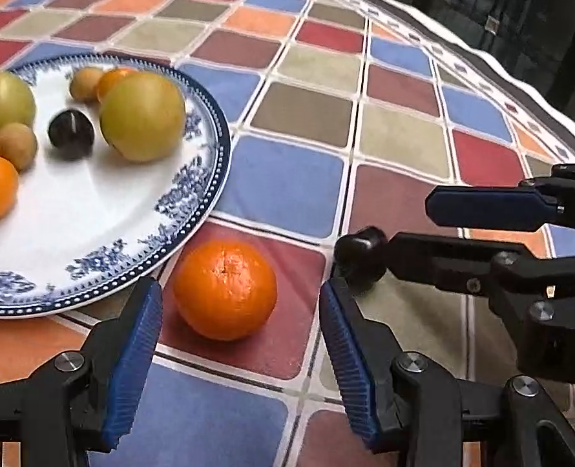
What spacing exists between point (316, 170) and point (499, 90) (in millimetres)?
278

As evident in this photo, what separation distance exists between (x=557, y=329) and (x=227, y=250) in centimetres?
11.4

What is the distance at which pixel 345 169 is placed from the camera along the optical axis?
238mm

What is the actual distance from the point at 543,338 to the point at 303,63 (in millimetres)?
298

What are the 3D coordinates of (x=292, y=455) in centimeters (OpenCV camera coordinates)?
(0.4, 8.5, 13.5)

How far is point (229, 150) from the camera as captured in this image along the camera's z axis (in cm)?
20.9

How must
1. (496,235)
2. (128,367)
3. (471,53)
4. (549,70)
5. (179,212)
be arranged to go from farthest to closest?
(549,70) > (471,53) > (496,235) > (179,212) > (128,367)

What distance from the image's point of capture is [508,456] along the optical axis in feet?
0.19

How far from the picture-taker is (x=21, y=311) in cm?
13.3

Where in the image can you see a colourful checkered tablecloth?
(298, 110)

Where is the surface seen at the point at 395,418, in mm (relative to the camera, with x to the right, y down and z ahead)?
(22, 36, 70)

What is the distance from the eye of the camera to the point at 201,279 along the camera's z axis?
140 millimetres

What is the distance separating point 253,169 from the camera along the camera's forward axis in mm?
225

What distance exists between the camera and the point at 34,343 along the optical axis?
0.14 metres

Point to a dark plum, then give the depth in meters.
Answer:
(359, 252), 0.174 meters

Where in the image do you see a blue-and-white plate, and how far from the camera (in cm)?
[91,284], 14.9 cm

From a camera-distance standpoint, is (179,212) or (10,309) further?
(179,212)

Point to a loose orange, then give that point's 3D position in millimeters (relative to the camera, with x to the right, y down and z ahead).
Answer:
(225, 289), at (-22, 20, 140)

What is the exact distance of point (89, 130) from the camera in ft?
0.65

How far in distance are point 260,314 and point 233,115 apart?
0.506 ft

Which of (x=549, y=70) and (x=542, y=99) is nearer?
(x=542, y=99)
